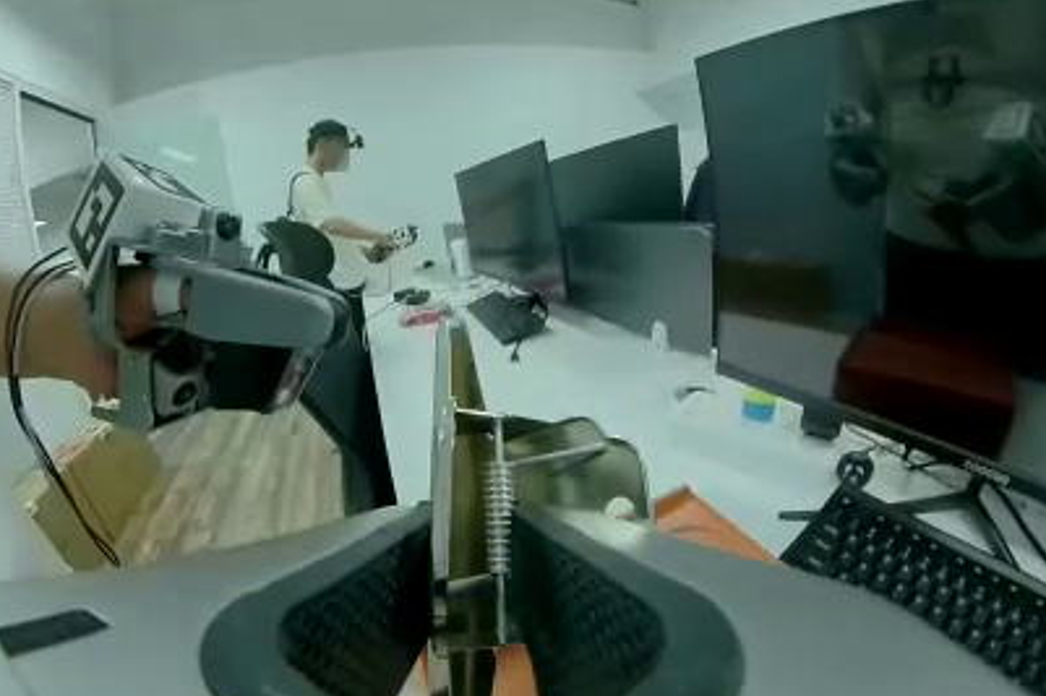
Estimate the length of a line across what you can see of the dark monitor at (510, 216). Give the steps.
True span ≈ 37.2 cm
Edge pixels: (499, 158), (525, 288)
Span in pixels = √((525 − 499)² + (288 − 158)²) = 133 px
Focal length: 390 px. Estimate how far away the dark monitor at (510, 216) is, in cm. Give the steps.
Depth = focal length × true span / span in pixels = 390 × 37.2 / 133 = 109.1 cm
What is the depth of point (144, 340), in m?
0.192
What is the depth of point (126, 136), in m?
2.378
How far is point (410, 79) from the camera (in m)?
3.033
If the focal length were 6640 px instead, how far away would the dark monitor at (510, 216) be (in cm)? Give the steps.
Depth = focal length × true span / span in pixels = 6640 × 37.2 / 133 = 1857.2 cm
